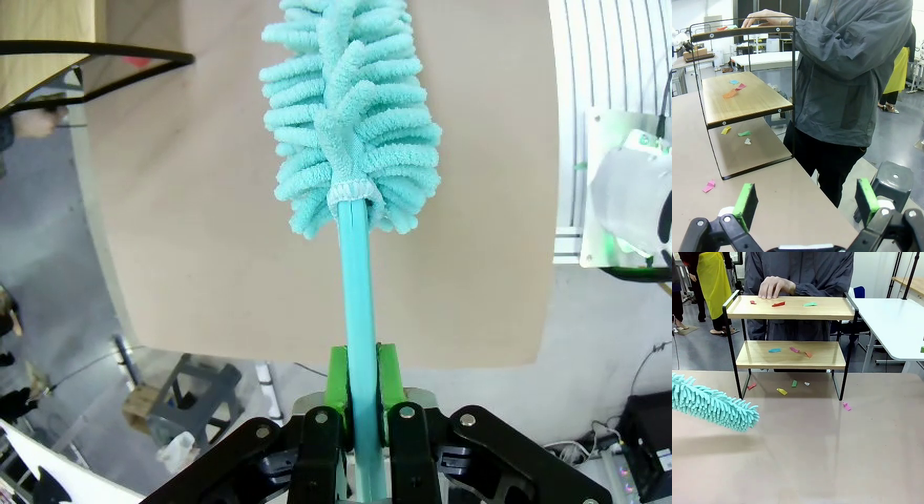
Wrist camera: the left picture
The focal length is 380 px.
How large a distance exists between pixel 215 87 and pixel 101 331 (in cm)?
201.4

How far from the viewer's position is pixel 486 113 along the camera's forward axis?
0.348 meters

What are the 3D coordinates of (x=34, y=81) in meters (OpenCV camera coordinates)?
(-0.299, -0.173, 0.255)

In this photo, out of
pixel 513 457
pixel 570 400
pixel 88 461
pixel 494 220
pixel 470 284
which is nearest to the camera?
pixel 513 457

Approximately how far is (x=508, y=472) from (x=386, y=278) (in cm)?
35.8

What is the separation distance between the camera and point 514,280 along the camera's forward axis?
1.331 feet

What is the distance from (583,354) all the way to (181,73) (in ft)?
5.224

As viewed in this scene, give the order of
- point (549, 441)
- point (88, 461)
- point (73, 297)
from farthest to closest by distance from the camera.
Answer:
point (88, 461), point (73, 297), point (549, 441)

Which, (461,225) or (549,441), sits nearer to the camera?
(461,225)

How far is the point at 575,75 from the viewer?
1.376 ft

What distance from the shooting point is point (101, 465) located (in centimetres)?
250.4

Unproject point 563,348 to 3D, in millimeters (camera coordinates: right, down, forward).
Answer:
(878, 351, 1293)

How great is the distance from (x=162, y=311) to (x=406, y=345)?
355 mm

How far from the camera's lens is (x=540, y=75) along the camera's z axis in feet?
1.049

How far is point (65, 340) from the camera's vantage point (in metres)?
2.014

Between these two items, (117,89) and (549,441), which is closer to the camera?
(117,89)

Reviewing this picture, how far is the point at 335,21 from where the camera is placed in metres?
0.124

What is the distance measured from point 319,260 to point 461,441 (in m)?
0.360

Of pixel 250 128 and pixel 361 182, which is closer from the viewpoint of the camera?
pixel 361 182

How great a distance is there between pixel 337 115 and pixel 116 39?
469mm

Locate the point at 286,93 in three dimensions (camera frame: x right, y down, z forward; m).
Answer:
(-0.020, -0.062, 0.132)

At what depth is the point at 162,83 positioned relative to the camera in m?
0.399

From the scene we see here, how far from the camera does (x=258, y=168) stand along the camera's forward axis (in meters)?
0.417
